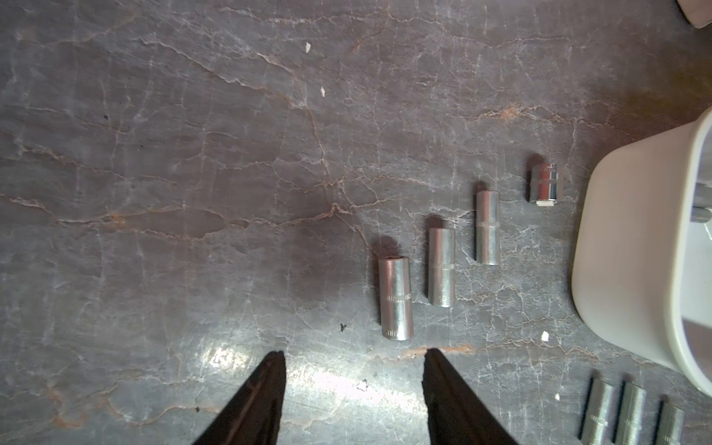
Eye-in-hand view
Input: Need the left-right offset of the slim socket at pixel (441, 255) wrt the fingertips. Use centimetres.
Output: right: 5.7 centimeters
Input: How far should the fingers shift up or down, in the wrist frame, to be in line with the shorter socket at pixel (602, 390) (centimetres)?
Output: down: 10.3 centimeters
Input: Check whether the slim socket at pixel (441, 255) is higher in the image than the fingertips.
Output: yep
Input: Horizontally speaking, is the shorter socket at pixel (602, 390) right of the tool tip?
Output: yep
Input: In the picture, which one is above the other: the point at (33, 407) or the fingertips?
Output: the fingertips
